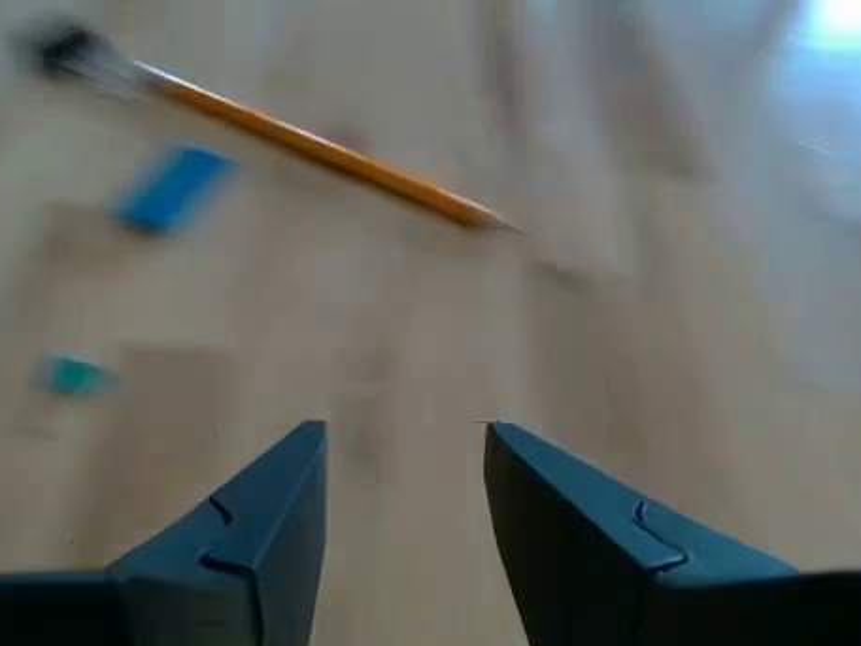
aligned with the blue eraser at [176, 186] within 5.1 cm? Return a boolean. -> false
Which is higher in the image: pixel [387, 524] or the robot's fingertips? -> the robot's fingertips
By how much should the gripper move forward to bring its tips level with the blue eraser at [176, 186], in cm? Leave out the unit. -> 14.5
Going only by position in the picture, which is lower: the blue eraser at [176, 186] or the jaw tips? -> the jaw tips
